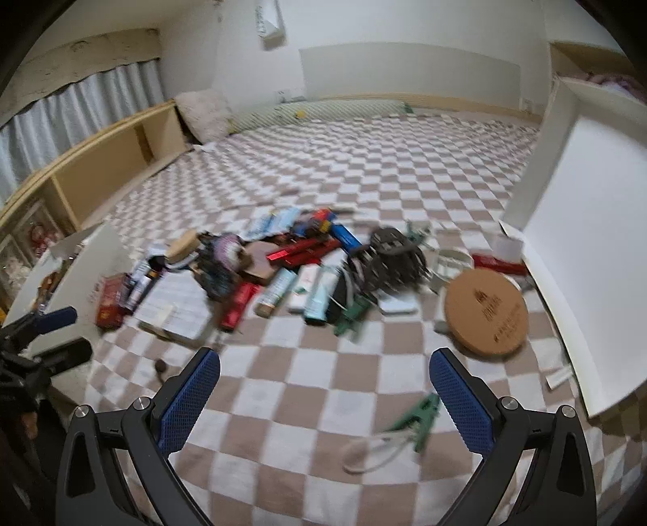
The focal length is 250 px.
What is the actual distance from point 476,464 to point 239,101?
5.212 ft

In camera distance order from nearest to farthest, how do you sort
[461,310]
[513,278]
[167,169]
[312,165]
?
[461,310], [513,278], [312,165], [167,169]

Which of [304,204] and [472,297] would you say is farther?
[304,204]

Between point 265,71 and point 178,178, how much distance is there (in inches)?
30.93

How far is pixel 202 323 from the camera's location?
24.8cm

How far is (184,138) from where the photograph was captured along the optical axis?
0.949 m

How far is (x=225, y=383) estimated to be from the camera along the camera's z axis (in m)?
0.207

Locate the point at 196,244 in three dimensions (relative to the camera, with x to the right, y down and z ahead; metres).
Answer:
(-0.198, -0.053, 0.343)

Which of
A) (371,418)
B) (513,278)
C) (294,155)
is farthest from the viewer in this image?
(294,155)

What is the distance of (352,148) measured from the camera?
2.100ft

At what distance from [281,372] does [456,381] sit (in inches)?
6.53

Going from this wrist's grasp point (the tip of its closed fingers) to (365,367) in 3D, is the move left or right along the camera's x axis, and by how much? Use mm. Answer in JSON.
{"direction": "right", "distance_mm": 33}

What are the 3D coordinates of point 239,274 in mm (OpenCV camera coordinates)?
(-112, -5, 311)

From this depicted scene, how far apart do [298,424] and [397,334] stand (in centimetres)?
12.0

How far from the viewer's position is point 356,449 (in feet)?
0.490

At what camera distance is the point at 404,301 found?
9.72 inches

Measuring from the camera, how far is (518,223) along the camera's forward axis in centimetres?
29.7

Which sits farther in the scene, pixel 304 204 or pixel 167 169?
pixel 167 169

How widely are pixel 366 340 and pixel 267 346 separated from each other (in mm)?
96

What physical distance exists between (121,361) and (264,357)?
0.212m

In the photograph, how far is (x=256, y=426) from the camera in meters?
0.173

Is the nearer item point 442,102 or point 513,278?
point 513,278

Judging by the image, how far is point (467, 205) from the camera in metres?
0.373

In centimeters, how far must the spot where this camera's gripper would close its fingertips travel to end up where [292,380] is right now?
9.6

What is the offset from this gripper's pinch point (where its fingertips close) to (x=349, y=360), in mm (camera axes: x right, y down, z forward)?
(20, 36, 84)

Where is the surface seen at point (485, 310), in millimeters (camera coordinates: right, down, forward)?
(149, 30, 198)

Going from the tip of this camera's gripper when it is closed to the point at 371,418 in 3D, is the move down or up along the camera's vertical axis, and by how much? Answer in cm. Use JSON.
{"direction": "down", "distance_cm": 7.0}
